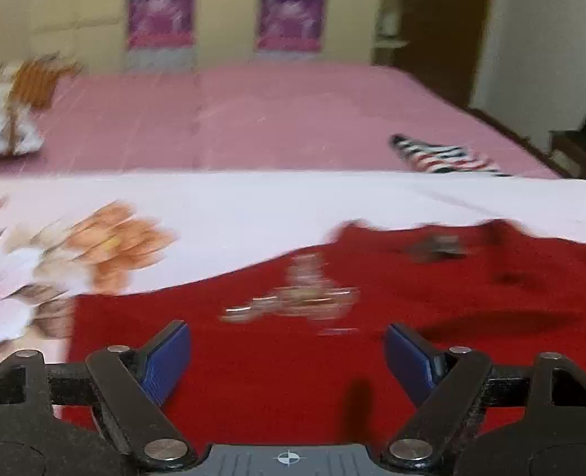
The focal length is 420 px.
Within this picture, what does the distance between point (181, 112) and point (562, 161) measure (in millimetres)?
2051

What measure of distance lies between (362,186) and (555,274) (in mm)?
167

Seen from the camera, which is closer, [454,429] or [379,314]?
[454,429]

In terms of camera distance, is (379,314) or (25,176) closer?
(379,314)

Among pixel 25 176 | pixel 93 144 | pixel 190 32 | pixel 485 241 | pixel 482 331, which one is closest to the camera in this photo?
pixel 482 331

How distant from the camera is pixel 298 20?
221.7 cm

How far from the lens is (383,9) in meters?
2.651

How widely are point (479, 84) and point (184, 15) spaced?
2502 millimetres

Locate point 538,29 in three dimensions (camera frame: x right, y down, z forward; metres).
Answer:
(1.834, -1.545, 2.431)

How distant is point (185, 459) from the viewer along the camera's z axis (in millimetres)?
60

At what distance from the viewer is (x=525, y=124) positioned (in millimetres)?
2800

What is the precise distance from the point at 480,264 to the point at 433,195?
0.098m

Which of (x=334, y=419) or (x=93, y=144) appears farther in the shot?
(x=93, y=144)

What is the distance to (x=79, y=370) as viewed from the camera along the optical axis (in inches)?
3.40

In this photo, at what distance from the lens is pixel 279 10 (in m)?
2.161

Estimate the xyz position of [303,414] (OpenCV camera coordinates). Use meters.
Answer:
(0.004, 0.071, 0.157)

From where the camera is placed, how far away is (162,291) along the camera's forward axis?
20.9 cm

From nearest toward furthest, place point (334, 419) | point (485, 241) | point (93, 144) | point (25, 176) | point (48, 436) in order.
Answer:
point (48, 436) → point (334, 419) → point (485, 241) → point (25, 176) → point (93, 144)

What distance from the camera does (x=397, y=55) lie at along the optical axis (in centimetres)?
289.3

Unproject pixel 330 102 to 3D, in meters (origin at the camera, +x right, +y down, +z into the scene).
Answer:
(0.121, -0.430, 1.277)

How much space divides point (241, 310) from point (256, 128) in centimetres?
89.7

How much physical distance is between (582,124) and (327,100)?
1.829 meters

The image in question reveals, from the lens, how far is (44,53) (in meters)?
1.958
